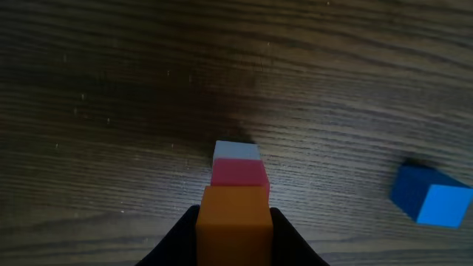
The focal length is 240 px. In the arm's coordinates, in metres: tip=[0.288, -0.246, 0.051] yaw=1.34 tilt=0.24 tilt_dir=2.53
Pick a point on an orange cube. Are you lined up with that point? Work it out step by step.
Orange cube: at (234, 215)
Spot straight below the gripper: (231, 222)
Offset right in the image: about 0.001 m
Offset up in the image: about 0.009 m
Image right, in the arm's axes = (cos(yaw), sin(yaw)) = (cos(1.34), sin(1.34)) = (0.229, 0.973)
Image up, in the arm's axes = (-sin(yaw), cos(yaw)) = (-0.973, 0.229)
Move = offset right * image right + offset up * image up = 0.001 * (0.229, 0.973) + 0.009 * (-0.973, 0.229) = (-0.009, 0.003) m
New position = tip + move = (0.288, -0.246) + (-0.009, 0.003) = (0.279, -0.243) m
Distance to move = sqrt((-0.009)^2 + 0.003^2) = 0.009 m
Lined up (within 0.02 m)? 0.009 < 0.02, so yes
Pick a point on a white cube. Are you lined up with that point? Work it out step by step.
White cube: at (236, 150)
Spot straight below the gripper: (231, 222)
Offset right in the image: about 0.004 m
Offset up in the image: about 0.014 m
Image right, in the arm's axes = (cos(yaw), sin(yaw)) = (cos(1.34), sin(1.34)) = (0.229, 0.973)
Image up, in the arm's axes = (-sin(yaw), cos(yaw)) = (-0.973, 0.229)
Move = offset right * image right + offset up * image up = 0.004 * (0.229, 0.973) + 0.014 * (-0.973, 0.229) = (-0.013, 0.007) m
New position = tip + move = (0.288, -0.246) + (-0.013, 0.007) = (0.275, -0.239) m
Distance to move = sqrt((-0.013)^2 + 0.007^2) = 0.015 m
Lined up (within 0.02 m)? 0.015 < 0.02, so yes
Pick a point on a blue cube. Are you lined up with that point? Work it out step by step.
Blue cube: at (432, 195)
Spot straight below the gripper: (231, 222)
Offset right in the image: about 0.115 m
Offset up in the image: about -0.010 m (measured in the arm's xy plane; from this camera angle, the point appears above the landing spot)
Image right, in the arm's axes = (cos(yaw), sin(yaw)) = (cos(1.34), sin(1.34)) = (0.229, 0.973)
Image up, in the arm's axes = (-sin(yaw), cos(yaw)) = (-0.973, 0.229)
Move = offset right * image right + offset up * image up = 0.115 * (0.229, 0.973) + (-0.010) * (-0.973, 0.229) = (0.036, 0.110) m
New position = tip + move = (0.288, -0.246) + (0.036, 0.110) = (0.324, -0.136) m
Distance to move = sqrt(0.036^2 + 0.110^2) = 0.116 m
Lined up (within 0.02 m)? 0.116 >= 0.02, so no
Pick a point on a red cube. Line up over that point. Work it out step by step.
Red cube: at (240, 171)
Spot straight below the gripper: (231, 222)
Offset right in the image: about 0.005 m
Offset up in the image: about 0.011 m
Image right, in the arm's axes = (cos(yaw), sin(yaw)) = (cos(1.34), sin(1.34)) = (0.229, 0.973)
Image up, in the arm's axes = (-sin(yaw), cos(yaw)) = (-0.973, 0.229)
Move = offset right * image right + offset up * image up = 0.005 * (0.229, 0.973) + 0.011 * (-0.973, 0.229) = (-0.010, 0.007) m
New position = tip + move = (0.288, -0.246) + (-0.010, 0.007) = (0.278, -0.239) m
Distance to move = sqrt((-0.010)^2 + 0.007^2) = 0.012 m
Lined up before moving (within 0.02 m)? 0.012 < 0.02, so yes
